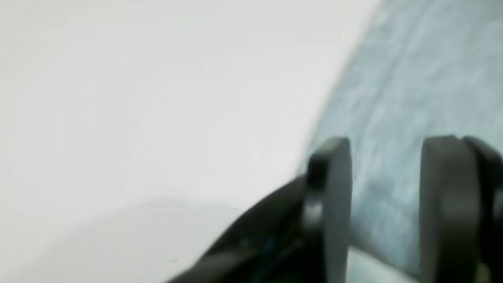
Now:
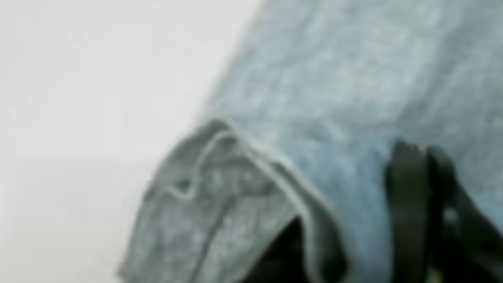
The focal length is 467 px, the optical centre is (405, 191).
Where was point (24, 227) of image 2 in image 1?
out of view
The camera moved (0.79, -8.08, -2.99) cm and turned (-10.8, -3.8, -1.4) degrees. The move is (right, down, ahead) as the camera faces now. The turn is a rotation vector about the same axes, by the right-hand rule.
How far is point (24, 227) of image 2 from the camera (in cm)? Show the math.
Match in image 1: out of view, so can't triangulate
Depth by eye ≈ 15.2 cm
